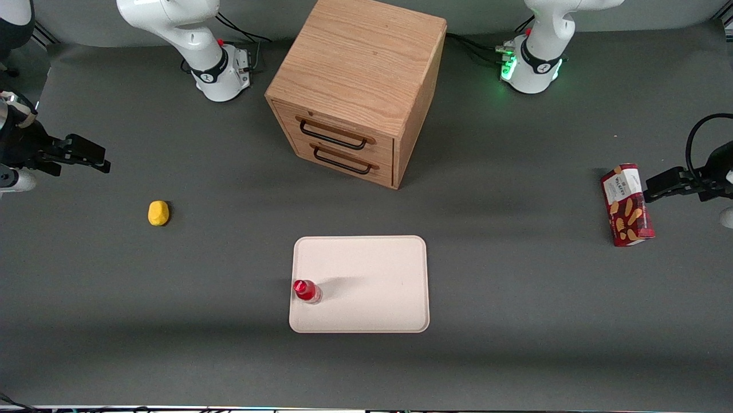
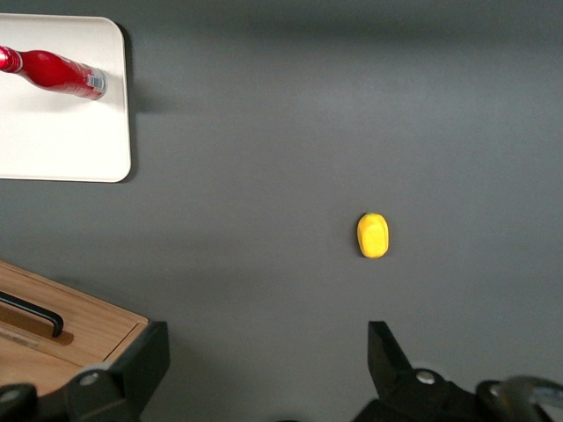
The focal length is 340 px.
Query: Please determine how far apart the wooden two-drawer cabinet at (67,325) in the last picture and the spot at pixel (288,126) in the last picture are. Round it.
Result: Approximately 19 inches
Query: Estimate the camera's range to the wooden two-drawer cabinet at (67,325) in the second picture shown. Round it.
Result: Approximately 22 inches
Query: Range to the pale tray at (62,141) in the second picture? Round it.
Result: Approximately 23 inches
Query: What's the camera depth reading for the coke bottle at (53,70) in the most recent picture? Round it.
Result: Approximately 17 inches
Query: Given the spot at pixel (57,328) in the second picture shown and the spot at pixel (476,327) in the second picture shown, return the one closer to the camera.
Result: The spot at pixel (57,328) in the second picture shown
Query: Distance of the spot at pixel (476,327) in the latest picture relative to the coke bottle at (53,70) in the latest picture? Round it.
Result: Approximately 32 inches
